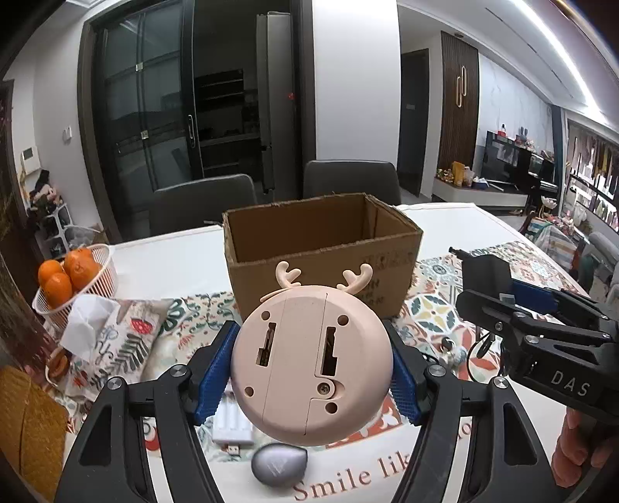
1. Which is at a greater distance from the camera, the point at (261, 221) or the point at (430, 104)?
the point at (430, 104)
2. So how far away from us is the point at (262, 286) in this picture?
approx. 22.4 cm
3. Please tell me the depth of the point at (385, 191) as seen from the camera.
approx. 84.9 cm
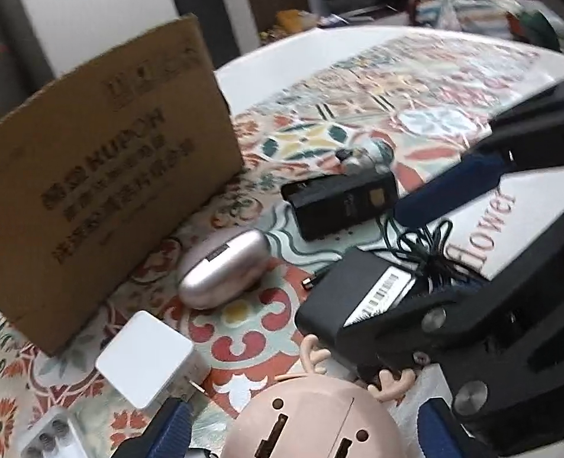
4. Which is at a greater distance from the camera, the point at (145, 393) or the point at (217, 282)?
the point at (217, 282)
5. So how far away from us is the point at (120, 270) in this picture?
approx. 24.0 cm
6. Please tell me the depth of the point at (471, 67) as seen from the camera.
approx. 45.9 cm
